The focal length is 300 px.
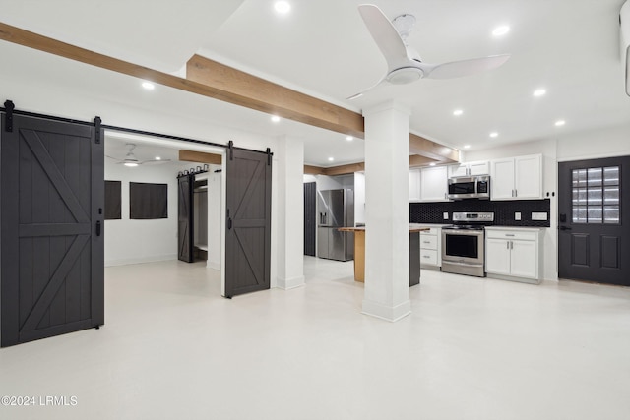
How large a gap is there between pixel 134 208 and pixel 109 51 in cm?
597

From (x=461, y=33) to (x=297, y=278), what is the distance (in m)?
3.85

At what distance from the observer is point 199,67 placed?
2455 mm

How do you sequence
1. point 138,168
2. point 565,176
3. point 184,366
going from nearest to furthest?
point 184,366, point 565,176, point 138,168

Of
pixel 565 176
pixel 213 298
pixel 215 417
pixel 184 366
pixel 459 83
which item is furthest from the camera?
pixel 565 176

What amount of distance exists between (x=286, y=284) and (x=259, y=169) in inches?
72.4

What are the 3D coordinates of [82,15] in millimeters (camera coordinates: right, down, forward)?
(-1344, -1125, 1735)

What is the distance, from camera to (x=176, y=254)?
7.82 m

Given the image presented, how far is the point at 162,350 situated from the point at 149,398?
0.72 metres

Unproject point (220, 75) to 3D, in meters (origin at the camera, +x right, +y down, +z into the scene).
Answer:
(-0.81, -1.16, 2.58)

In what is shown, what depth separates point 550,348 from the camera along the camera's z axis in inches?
106

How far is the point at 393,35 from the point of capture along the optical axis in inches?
66.1

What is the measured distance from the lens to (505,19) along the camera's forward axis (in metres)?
2.03

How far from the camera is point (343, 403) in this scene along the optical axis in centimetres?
194

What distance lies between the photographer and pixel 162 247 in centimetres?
759

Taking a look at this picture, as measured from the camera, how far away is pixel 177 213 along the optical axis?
308 inches

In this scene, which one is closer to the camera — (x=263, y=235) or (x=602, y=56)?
(x=602, y=56)

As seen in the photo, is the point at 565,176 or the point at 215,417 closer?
the point at 215,417

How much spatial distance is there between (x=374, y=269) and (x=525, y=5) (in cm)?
263

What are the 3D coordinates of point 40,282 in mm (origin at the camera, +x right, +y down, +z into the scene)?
(-2603, 692, 2855)

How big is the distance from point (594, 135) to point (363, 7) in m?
5.70

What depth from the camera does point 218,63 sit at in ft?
8.42

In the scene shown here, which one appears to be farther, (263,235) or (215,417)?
(263,235)
